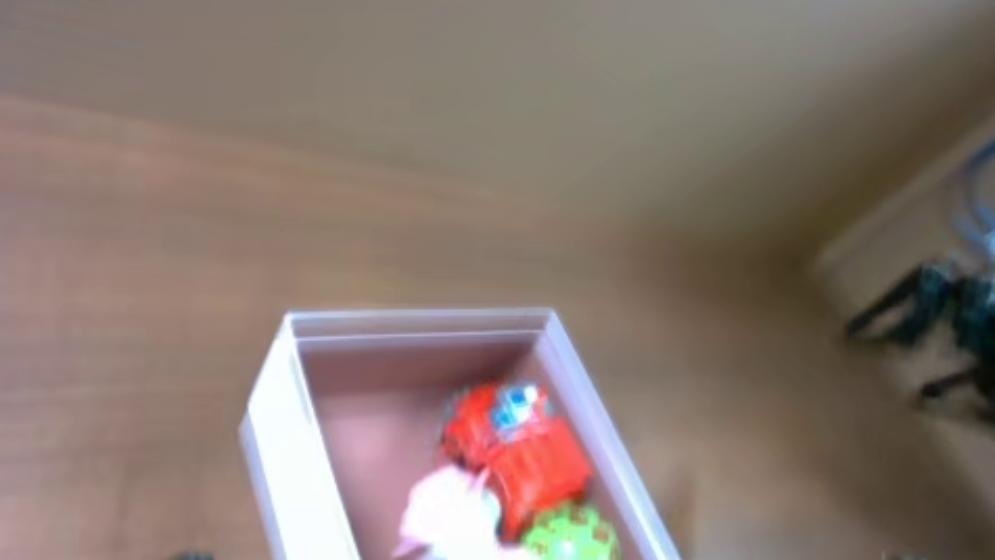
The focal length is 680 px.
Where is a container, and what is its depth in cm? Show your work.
Position in the image: (364, 372)
Edge pixels: (270, 545), (603, 410)
Size in pixels = √((603 - 270)² + (545 - 410)²) = 359 px
Physical size ≈ 21.3 cm
Depth = focal length · physical size / size in pixels = 680 · 21.3 / 359 = 40.3 cm
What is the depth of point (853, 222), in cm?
102.9
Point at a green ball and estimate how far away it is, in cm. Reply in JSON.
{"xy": [573, 538], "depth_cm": 39.7}
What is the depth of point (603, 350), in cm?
62.8
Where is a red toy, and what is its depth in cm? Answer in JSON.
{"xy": [502, 435], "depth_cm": 42.9}
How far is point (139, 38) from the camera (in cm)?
45.9
